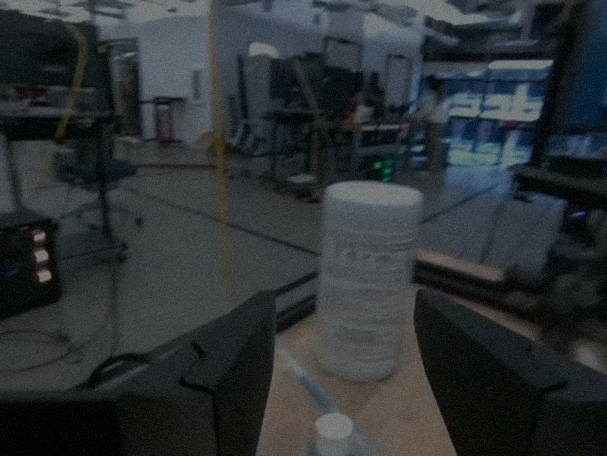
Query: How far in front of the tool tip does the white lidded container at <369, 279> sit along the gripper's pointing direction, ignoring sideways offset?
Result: 28.6 cm
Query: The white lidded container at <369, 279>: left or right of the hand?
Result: right
